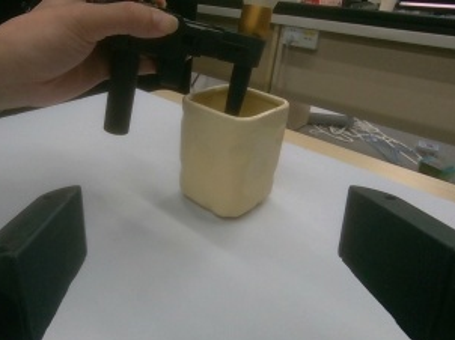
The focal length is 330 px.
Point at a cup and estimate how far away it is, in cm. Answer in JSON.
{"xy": [229, 145], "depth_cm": 28.7}
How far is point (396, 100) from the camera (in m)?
1.421
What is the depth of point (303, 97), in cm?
166.6
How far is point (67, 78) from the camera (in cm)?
26.2
